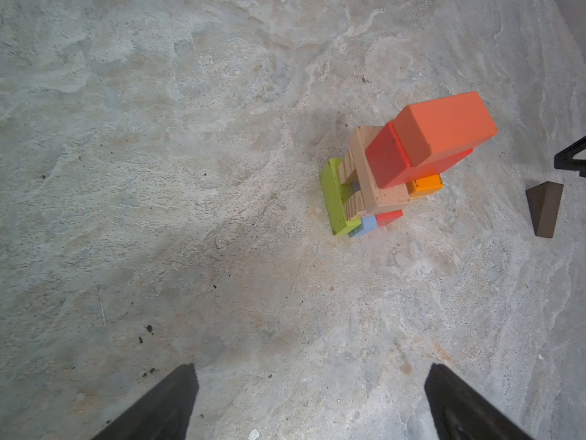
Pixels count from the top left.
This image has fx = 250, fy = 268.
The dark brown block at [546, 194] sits 38.2 cm from the gripper's fingertips.
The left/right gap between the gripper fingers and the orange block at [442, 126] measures 7.6 cm right.
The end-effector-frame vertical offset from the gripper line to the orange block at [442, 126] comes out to 7.7 cm up.
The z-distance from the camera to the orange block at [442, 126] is 13.9 cm.
